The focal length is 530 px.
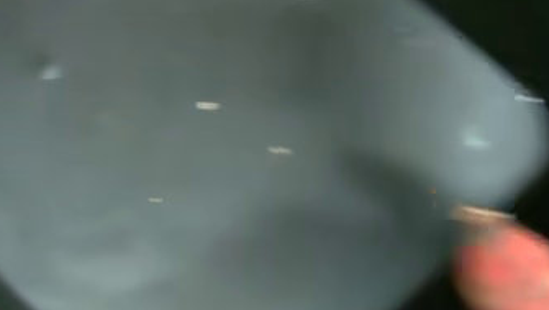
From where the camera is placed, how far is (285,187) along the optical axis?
15.4cm

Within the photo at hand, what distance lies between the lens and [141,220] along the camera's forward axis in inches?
6.41

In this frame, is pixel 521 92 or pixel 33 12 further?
pixel 33 12

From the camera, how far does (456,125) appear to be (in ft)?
0.476

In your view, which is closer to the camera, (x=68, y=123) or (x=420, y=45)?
(x=420, y=45)

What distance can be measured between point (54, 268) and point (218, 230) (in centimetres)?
5.9

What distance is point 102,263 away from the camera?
0.545 feet

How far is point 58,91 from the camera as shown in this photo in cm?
16.5

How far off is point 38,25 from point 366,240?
0.121 meters

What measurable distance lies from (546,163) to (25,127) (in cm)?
15.4

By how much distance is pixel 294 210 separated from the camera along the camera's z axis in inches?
6.07

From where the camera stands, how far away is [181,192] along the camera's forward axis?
0.525 feet

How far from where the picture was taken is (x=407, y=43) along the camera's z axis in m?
0.146

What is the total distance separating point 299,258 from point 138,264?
5.1 centimetres

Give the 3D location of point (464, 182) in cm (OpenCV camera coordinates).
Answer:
(5.0, 0.8, 14.6)

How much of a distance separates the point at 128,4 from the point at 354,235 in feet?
0.313

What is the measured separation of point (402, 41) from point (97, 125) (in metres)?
0.093

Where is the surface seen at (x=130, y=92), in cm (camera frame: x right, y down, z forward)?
(-4.4, -1.9, 16.1)

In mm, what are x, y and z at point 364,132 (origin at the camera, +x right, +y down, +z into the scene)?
(24, -6, 149)

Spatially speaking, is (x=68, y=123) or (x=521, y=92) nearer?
(x=521, y=92)

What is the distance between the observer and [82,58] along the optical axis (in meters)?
0.163
